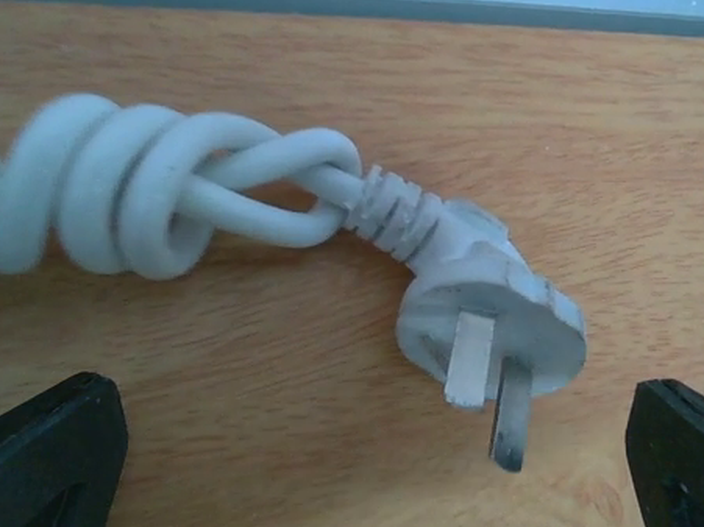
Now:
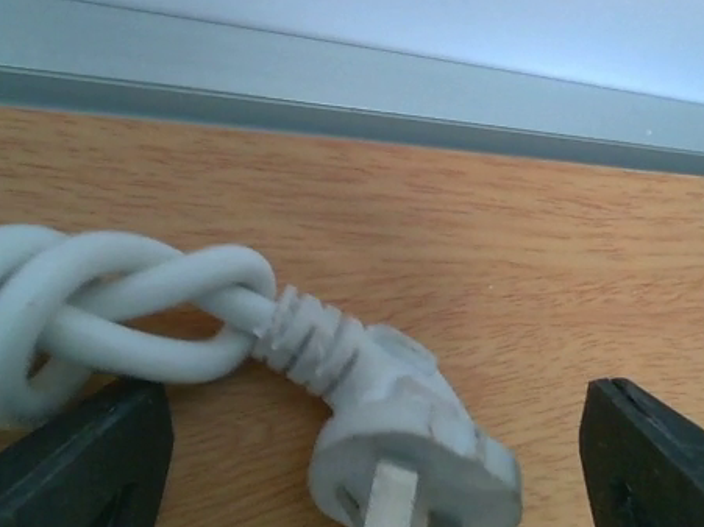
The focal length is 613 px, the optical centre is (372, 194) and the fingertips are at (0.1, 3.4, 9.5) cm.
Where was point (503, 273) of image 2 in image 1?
[557, 136]
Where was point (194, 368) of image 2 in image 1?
[298, 235]
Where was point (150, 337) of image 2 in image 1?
[262, 205]
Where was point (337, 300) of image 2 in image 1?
[409, 163]
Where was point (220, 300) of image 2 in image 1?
[313, 177]
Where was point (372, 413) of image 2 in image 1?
[454, 268]
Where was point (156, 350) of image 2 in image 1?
[268, 216]
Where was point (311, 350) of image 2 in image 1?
[396, 219]
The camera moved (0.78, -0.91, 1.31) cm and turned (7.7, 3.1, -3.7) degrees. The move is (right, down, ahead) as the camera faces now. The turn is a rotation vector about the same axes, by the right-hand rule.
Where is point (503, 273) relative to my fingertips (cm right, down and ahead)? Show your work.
In image 1: (557, 136)
Lens distortion: small
With the camera's turn undone = (557, 136) rotated by (-7.7, -3.1, 3.7) degrees = (522, 230)
Shift in y = 230 − 273 = -43 px
Pixels from centre = 230 − 194 = 36 px
Depth = (focal length × move down − pixels from centre × move ahead) ÷ shift = (613 × (-0.91) − 36 × 1.31) ÷ (-43) = (-557.83 − 47.16) ÷ (-43) = -604.99 ÷ (-43) = 14.1 cm
Right of the camera = (x − centre x) × depth ÷ focal length = (503 − 372) × 14.1 ÷ 613 = 3.0 cm
Down from the camera = (y − centre y) × depth ÷ focal length = (273 − 194) × 14.1 ÷ 613 = 1.8 cm
From the fingertips = (right, down, depth) − fingertips = (3.0, 1.8, 14.1) − (0.1, 3.4, 9.5) = (2.9, -1.6, 4.6) cm
Would closing now pinch that exact spot? no
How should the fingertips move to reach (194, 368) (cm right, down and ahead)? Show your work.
In image 1: (298, 235)
Lens distortion: small
With the camera's turn undone = (298, 235) rotated by (-7.7, -3.1, 3.7) degrees = (257, 314)
Shift in x = 257 − 194 = 63 px
Pixels from centre = 257 − 372 = -115 px
Depth = (focal length × move right − pixels from centre × move ahead) ÷ shift = (613 × 0.78 − (-115) × 1.31) ÷ 63 = (478.14 − (-150.65)) ÷ 63 = 628.79 ÷ 63 = 10.0 cm
Right of the camera = (x − centre x) × depth ÷ focal length = (194 − 372) × 10.0 ÷ 613 = -2.9 cm
Down from the camera = (y − centre y) × depth ÷ focal length = (368 − 194) × 10.0 ÷ 613 = 2.8 cm
From the fingertips = (right, down, depth) − fingertips = (-2.9, 2.8, 10.0) − (0.1, 3.4, 9.5) = (-3.0, -0.6, 0.5) cm
Would closing now pinch that exact spot? maybe
